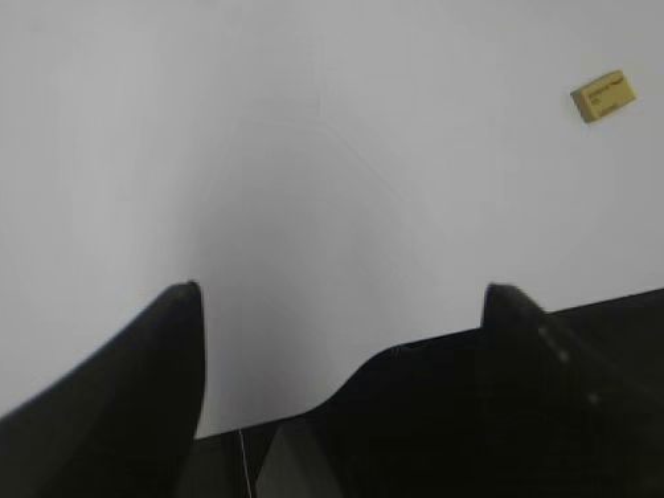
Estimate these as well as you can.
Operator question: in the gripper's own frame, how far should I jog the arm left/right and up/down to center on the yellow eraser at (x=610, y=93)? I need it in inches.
Shift 6.6 in to the right and 1.3 in down.
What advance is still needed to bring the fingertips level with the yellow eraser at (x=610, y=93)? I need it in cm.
I'd say 28.5 cm.
